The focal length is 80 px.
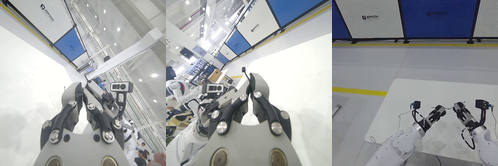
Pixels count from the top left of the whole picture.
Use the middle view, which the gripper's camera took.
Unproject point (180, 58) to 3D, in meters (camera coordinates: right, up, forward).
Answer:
(-4.085, 1.488, 4.273)

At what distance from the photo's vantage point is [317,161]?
15.4 cm

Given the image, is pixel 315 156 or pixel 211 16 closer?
pixel 315 156

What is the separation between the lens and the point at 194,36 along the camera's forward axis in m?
4.420

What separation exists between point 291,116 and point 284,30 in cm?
239.7

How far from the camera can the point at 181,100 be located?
4.179 feet

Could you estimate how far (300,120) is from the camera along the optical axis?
211 mm

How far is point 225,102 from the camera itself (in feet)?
0.570

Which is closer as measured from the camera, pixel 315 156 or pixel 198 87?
pixel 315 156

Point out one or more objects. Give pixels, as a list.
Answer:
- tie (243, 69)

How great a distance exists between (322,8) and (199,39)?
591.9 cm

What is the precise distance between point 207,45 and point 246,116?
5847 mm

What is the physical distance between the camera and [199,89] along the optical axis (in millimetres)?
1336

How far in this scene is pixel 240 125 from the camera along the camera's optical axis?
0.218ft

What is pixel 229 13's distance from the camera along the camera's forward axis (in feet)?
13.823

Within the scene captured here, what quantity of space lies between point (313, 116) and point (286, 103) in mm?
83

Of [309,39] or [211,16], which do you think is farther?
[211,16]

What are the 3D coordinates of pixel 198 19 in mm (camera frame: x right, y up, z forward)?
(-2957, 3775, 4073)
